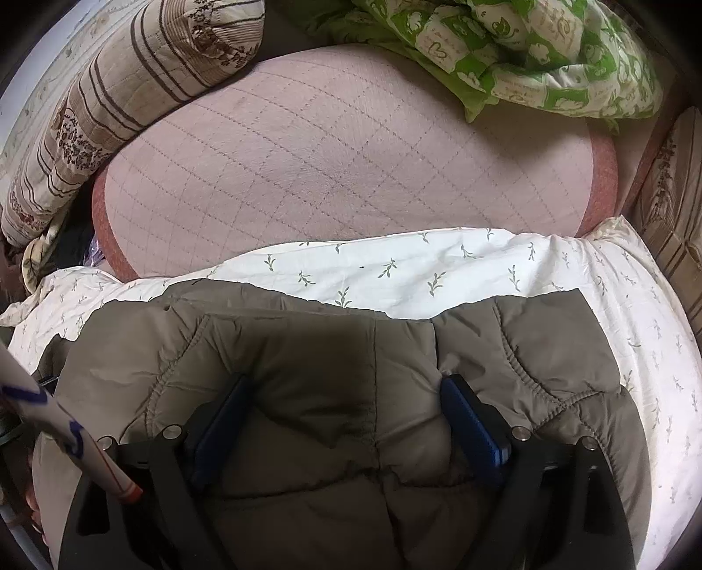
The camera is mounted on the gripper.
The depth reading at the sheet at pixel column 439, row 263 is 9 inches.
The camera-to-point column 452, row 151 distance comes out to 8 inches.
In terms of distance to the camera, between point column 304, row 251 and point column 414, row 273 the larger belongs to point column 304, row 251.
